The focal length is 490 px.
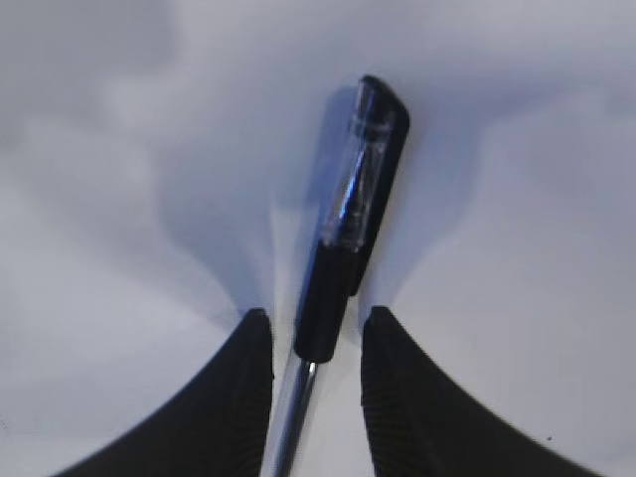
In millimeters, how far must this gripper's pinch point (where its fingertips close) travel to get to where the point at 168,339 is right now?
38

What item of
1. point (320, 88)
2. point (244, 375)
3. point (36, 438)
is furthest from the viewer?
point (36, 438)

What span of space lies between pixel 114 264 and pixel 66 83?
0.138ft

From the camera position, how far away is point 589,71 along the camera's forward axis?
0.108 metres

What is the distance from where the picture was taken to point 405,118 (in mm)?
104

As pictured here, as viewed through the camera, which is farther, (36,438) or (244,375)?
(36,438)

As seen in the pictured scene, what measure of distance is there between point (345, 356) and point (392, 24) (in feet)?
0.272

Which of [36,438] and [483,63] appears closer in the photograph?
[483,63]

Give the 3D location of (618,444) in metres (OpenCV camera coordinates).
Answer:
(0.090, 0.068, 0.148)

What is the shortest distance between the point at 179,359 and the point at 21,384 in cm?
4.1

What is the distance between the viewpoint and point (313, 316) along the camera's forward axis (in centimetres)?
11.8

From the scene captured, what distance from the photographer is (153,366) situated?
0.420 feet

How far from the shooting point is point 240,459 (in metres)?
0.076

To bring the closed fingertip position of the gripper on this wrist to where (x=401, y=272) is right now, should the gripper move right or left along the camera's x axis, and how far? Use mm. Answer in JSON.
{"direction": "right", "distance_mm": 22}

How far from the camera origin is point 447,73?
10.6 cm

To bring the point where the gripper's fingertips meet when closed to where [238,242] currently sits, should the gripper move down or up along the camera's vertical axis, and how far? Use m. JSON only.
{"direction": "up", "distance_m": 0.020}

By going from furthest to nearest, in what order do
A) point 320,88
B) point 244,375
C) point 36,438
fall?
point 36,438
point 320,88
point 244,375

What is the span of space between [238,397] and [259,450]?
0.089 feet

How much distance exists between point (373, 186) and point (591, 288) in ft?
0.222

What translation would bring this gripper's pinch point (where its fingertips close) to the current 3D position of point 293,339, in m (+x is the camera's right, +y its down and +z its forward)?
(-0.006, 0.006, 0.007)

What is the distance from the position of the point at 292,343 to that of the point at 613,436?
0.336 ft

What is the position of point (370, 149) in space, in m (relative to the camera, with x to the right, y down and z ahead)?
(0.011, -0.015, 0.105)

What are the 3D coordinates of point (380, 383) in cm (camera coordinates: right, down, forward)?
(1.2, 3.2, 9.5)

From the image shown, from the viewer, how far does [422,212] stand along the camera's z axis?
11.7 centimetres

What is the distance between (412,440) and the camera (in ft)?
0.221

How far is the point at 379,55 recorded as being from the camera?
0.104m
